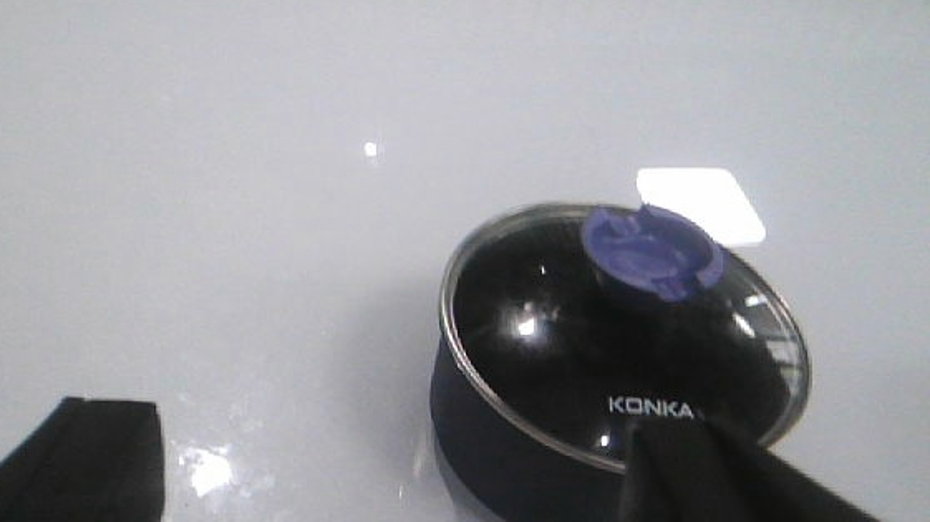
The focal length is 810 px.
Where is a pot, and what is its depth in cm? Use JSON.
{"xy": [595, 322], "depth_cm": 36.6}
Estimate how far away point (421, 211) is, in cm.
56.3
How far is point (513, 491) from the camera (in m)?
0.375
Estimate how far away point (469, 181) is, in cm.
59.2
